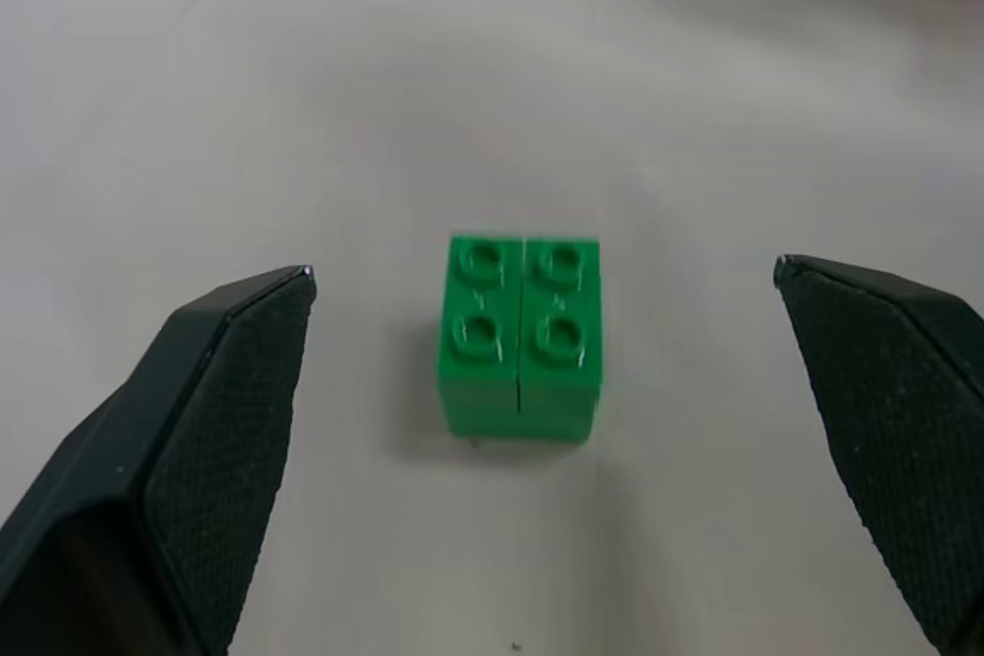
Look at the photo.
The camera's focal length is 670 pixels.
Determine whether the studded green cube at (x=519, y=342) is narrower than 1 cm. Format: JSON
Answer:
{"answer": false}
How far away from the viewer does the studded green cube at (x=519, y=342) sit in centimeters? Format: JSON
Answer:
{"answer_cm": 13.2}
